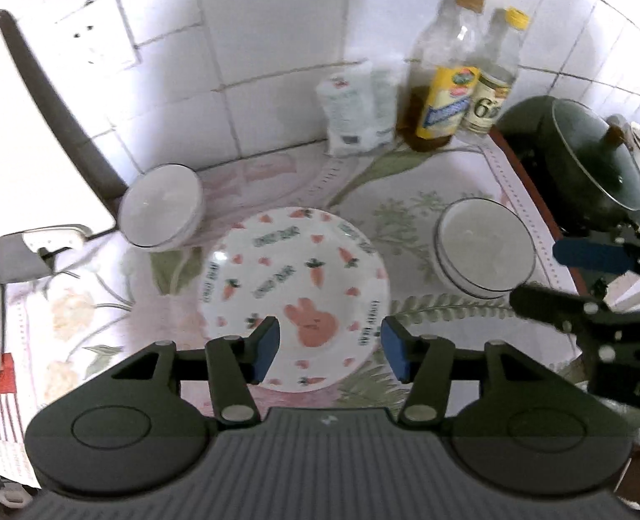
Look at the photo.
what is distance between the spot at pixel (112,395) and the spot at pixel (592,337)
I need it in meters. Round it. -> about 0.17 m
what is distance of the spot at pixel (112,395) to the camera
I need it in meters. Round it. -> about 0.06 m
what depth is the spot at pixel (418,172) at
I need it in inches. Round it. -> about 17 in
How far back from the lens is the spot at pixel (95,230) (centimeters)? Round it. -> about 38 cm
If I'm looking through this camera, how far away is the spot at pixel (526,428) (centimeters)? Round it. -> about 5 cm
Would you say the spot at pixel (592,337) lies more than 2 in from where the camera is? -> yes
